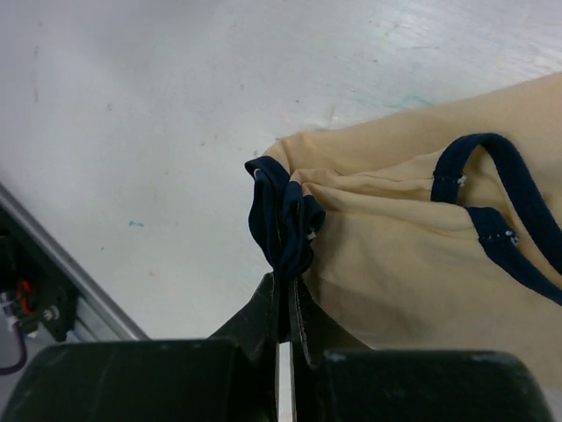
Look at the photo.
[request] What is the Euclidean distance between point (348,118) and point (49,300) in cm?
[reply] 31.8
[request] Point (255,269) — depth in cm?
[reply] 19.3
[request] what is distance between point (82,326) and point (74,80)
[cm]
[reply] 21.1
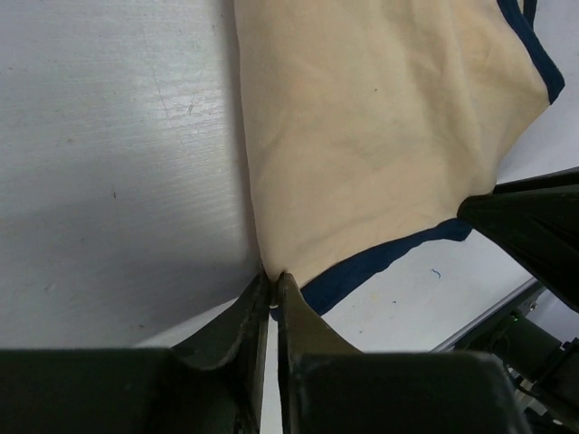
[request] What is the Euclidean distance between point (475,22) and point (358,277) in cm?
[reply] 12.5
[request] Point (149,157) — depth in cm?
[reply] 9.8
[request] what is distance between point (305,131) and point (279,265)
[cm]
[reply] 5.6
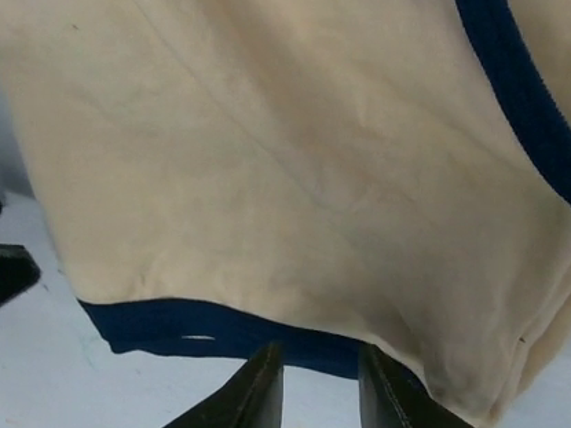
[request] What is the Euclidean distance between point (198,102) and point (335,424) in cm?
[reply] 12.9
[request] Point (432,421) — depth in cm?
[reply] 8.5
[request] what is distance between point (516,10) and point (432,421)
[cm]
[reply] 8.0
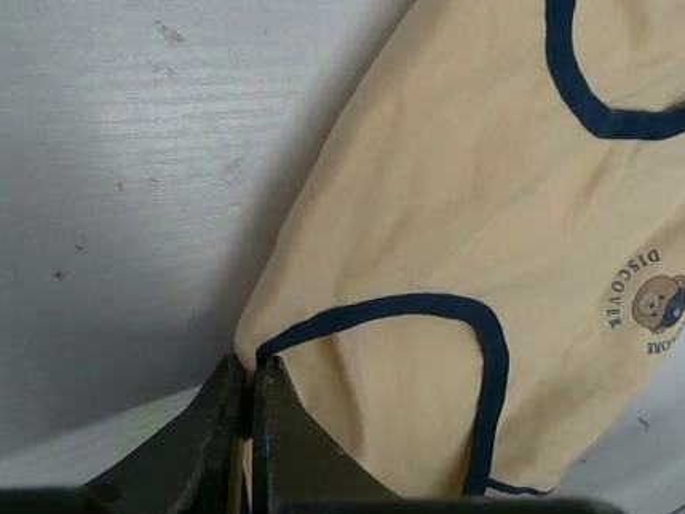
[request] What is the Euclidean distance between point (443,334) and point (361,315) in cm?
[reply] 3.7
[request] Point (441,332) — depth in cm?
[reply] 18.8
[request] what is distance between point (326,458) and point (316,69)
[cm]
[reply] 7.6
